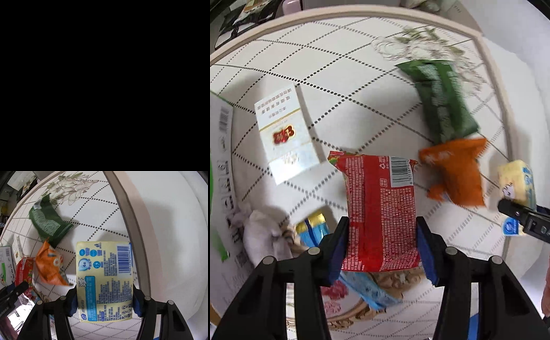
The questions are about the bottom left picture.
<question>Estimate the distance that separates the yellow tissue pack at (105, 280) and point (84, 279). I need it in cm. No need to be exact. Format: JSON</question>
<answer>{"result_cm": 2}</answer>
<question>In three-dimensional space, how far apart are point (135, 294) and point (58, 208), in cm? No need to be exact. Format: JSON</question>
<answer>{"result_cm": 20}</answer>
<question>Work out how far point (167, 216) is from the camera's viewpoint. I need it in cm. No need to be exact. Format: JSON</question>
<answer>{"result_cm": 13}</answer>
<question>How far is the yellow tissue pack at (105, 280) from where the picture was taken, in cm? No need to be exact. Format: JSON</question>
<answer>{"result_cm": 8}</answer>
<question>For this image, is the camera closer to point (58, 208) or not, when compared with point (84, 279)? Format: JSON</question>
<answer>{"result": false}</answer>
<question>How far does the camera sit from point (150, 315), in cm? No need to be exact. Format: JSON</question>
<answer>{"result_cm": 5}</answer>
